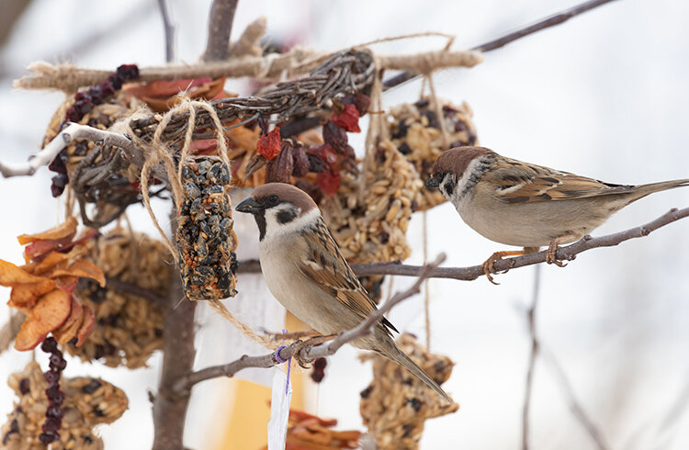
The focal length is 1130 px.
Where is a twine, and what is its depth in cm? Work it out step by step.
Location: (246, 328)
Opposite edges: (208, 303), (288, 344)
Span in pixels = √((288 − 208)² + (344 − 303)²) = 90 px
Real span ≈ 4.0 cm
Distance = focal length × real span ÷ span in pixels = 1130 × 4.0 ÷ 90 = 50.2 cm
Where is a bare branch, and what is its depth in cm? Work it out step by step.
Location: (230, 68)
Opposite edges: (13, 83), (480, 57)
Span in pixels = √((480 − 13)² + (83 − 57)²) = 468 px
Real span ≈ 24.6 cm
Distance = focal length × real span ÷ span in pixels = 1130 × 24.6 ÷ 468 = 59.4 cm
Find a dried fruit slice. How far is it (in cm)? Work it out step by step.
Location: (51, 232)
Opposite edges: (19, 241), (75, 225)
Span in pixels = √((75 − 19)² + (241 − 225)²) = 58 px
Real span ≈ 2.8 cm
Distance = focal length × real span ÷ span in pixels = 1130 × 2.8 ÷ 58 = 54.6 cm
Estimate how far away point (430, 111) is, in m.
0.603
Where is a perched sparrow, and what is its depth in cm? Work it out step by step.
Location: (315, 271)
Opposite edges: (253, 192), (447, 399)
Span in pixels = √((447 − 253)² + (399 − 192)²) = 284 px
Real span ≈ 13.1 cm
Distance = focal length × real span ÷ span in pixels = 1130 × 13.1 ÷ 284 = 52.1 cm
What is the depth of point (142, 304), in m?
0.621
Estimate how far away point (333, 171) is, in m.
0.565
